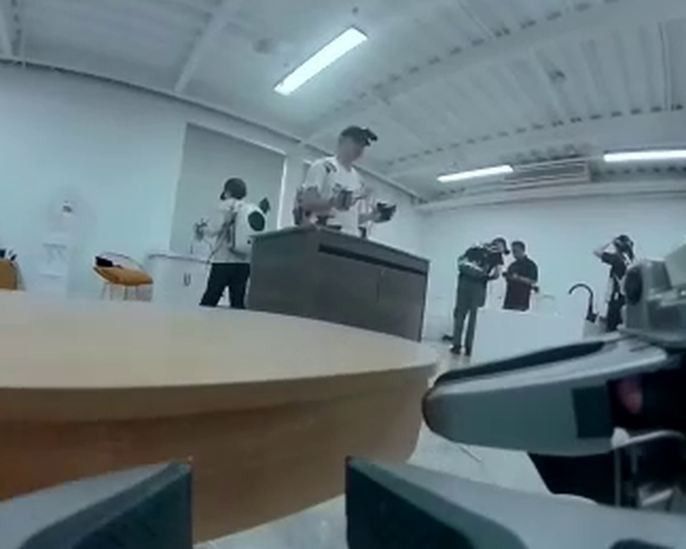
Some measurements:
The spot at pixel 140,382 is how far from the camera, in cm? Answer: Around 11.1 centimetres
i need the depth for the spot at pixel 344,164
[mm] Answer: Around 1905 millimetres
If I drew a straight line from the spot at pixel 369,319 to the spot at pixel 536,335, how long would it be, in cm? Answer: Around 126.6 centimetres
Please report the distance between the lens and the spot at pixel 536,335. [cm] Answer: Around 190.7 centimetres
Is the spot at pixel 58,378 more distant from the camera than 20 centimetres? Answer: No
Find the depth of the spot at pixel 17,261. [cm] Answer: Around 206.3 centimetres
